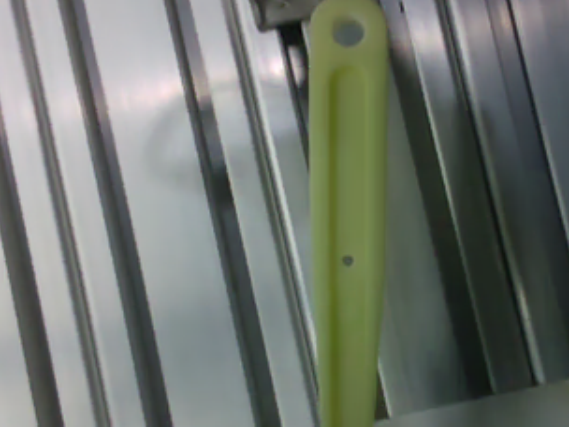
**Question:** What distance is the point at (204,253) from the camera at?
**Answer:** 322 millimetres

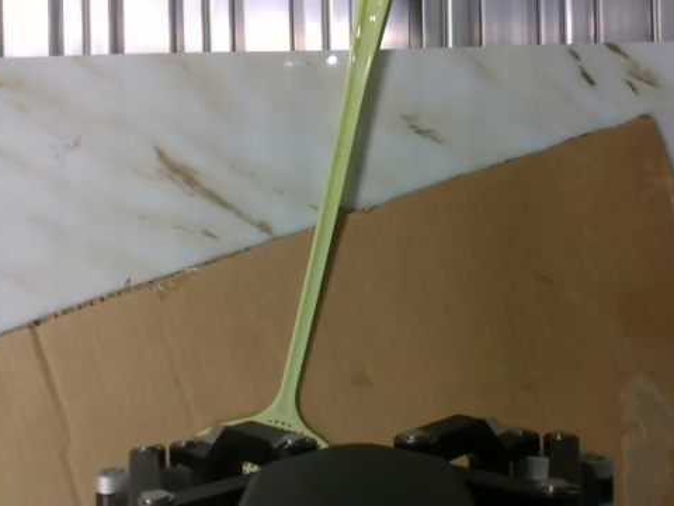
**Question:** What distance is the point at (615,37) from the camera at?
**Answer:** 418 millimetres

